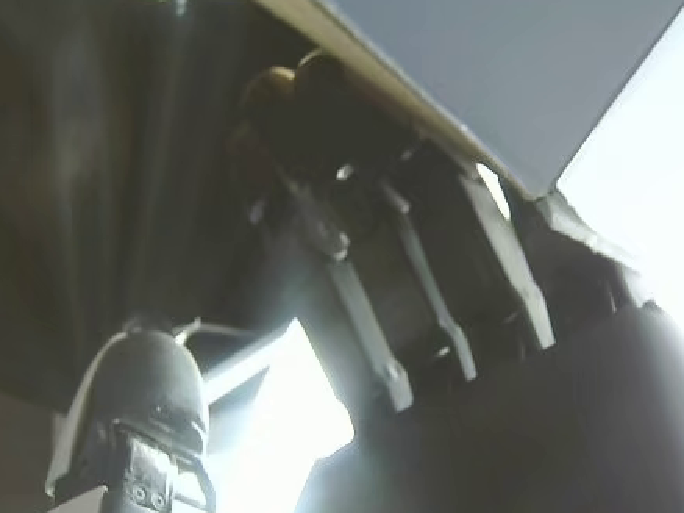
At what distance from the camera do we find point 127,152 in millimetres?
783

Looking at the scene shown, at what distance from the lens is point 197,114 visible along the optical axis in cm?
76.2

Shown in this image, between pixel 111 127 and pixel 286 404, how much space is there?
0.458 meters

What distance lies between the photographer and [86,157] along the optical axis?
78.3 centimetres

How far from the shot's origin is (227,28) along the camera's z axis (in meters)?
0.721

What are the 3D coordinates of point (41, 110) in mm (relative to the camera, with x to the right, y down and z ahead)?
(-394, -191, 751)

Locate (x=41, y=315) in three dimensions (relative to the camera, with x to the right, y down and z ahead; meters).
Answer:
(-0.472, 0.095, 0.871)

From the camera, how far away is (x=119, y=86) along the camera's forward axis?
750 mm

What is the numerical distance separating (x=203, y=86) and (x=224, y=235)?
21.5cm

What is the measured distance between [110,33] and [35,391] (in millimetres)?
597

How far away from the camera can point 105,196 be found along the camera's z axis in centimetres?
80.7

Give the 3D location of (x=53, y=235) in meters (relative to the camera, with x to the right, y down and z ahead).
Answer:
(-0.422, -0.028, 0.823)

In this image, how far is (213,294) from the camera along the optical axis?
88.1cm

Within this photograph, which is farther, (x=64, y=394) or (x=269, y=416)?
(x=64, y=394)

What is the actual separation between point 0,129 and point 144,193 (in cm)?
18.7

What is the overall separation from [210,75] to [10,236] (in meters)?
0.380

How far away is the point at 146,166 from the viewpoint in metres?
0.792

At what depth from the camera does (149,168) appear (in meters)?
0.792

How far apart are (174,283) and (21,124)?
0.291m
